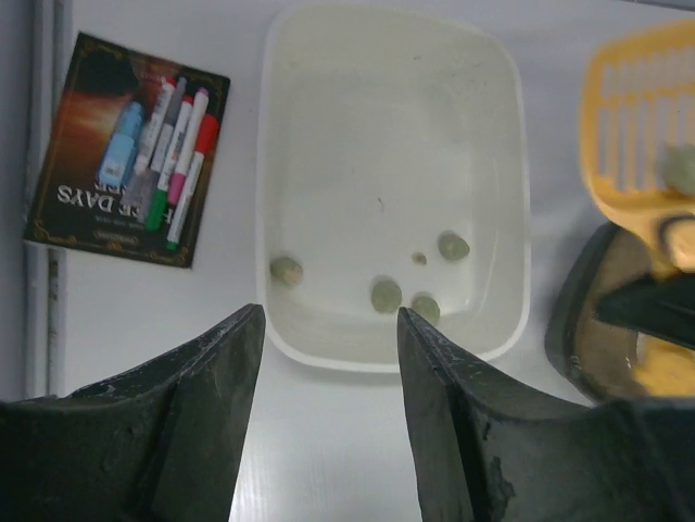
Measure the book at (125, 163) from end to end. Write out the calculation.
Actual span ≈ 20.8 cm
Edge pixels: (106, 254), (150, 55)
Apparent span = √((150 − 106)² + (254 − 55)²) = 204 px
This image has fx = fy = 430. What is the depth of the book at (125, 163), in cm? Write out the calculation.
Depth = focal length × actual span / apparent span = 430 × 20.8 / 204 = 43.8 cm
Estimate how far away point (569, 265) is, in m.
0.543
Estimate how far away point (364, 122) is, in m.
0.491
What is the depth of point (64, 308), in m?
0.401
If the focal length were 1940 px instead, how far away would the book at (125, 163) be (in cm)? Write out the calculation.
Depth = focal length × actual span / apparent span = 1940 × 20.8 / 204 = 197.8 cm
